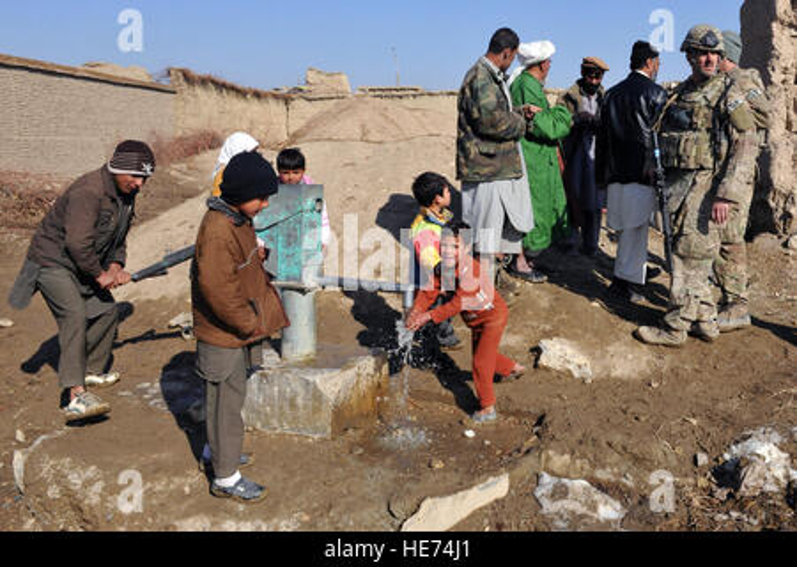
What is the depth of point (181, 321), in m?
4.988
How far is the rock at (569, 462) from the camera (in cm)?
301.8
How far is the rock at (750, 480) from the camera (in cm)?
273.8
